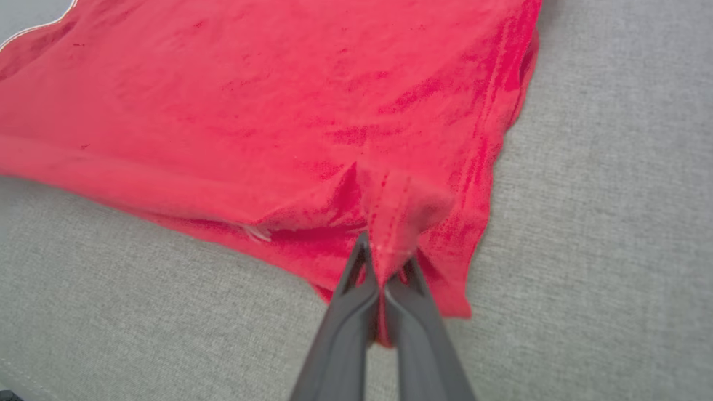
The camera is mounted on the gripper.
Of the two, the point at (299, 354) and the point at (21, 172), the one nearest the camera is the point at (299, 354).
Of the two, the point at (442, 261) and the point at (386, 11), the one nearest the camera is the point at (442, 261).
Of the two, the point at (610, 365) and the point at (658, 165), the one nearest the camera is the point at (610, 365).
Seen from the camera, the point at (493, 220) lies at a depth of 15.7 cm.
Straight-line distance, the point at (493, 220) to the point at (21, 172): 28.1 cm.
